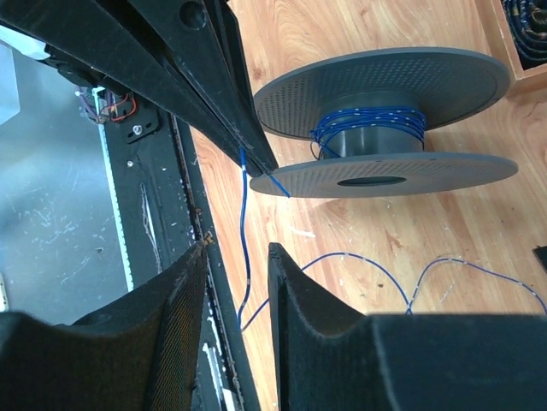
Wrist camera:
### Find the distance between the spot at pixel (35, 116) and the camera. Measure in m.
0.633 meters

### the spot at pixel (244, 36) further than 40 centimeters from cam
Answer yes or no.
yes

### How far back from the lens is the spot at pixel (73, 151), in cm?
58.7 centimeters

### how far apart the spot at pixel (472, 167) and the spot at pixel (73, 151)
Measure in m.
0.580 meters

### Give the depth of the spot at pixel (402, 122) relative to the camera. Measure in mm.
260 millimeters

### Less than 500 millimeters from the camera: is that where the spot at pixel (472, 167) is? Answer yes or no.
yes

